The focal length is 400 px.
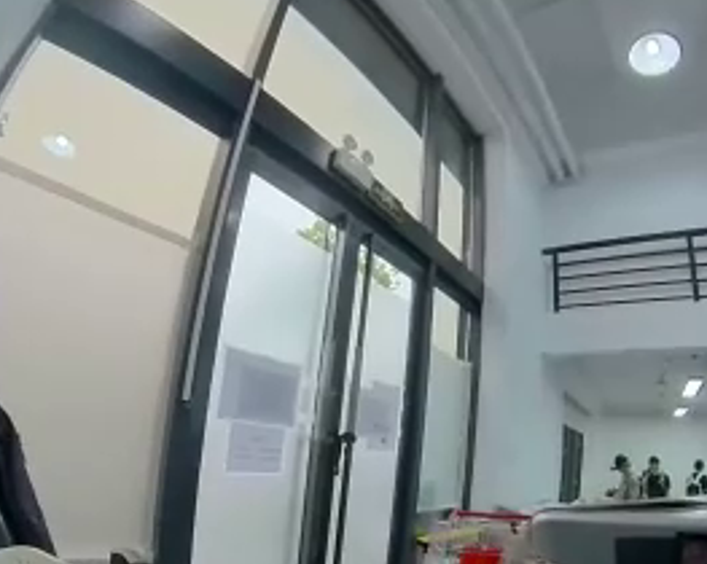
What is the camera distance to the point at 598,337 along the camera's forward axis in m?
3.968

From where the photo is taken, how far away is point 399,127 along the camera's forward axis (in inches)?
126.16

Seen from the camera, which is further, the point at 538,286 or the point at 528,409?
the point at 538,286

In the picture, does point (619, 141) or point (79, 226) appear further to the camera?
point (619, 141)

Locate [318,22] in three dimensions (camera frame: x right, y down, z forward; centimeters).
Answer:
(-22.8, -173.0, 261.0)

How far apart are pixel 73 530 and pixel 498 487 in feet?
10.004

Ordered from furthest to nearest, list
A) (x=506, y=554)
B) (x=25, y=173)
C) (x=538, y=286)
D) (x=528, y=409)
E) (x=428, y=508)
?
(x=538, y=286), (x=528, y=409), (x=428, y=508), (x=506, y=554), (x=25, y=173)

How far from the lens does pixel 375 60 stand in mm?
3141

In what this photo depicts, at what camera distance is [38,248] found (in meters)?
1.188

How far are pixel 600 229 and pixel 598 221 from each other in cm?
12.0

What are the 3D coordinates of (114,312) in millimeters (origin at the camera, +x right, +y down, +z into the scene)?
(-849, 78, 1340)

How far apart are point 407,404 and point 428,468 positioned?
56.5 cm

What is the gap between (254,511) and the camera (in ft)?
5.072

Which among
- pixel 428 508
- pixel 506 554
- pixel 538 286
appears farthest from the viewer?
pixel 538 286

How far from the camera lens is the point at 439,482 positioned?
2.745 meters

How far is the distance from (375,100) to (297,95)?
885 mm

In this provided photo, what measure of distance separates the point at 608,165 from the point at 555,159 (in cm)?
71.2

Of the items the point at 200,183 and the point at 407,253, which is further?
the point at 407,253

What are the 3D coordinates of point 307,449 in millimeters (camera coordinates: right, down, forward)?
(-230, 817, 1866)

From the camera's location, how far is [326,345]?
6.804ft

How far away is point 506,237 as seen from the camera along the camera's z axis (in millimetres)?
3859

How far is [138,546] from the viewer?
116.1 cm

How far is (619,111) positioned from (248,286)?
473.2cm
